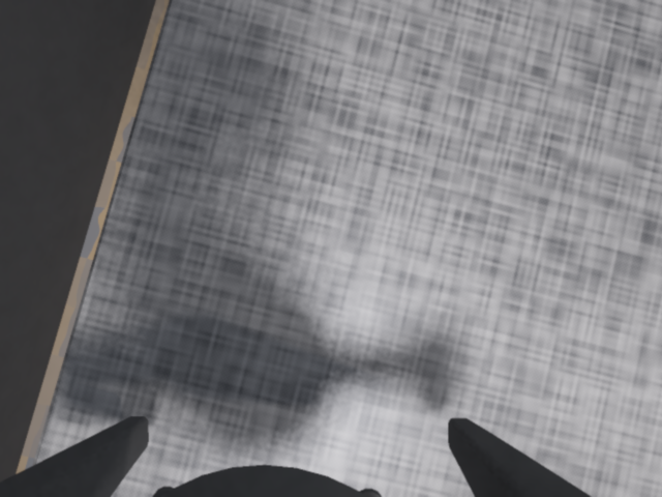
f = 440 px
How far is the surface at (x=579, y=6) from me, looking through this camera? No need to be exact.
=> 19 centimeters
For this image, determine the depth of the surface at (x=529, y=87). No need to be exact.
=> 18 centimeters
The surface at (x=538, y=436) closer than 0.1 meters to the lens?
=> No
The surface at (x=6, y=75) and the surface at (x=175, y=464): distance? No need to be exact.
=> 50 centimeters
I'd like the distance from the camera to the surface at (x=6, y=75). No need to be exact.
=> 47 centimeters
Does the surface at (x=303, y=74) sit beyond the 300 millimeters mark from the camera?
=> No
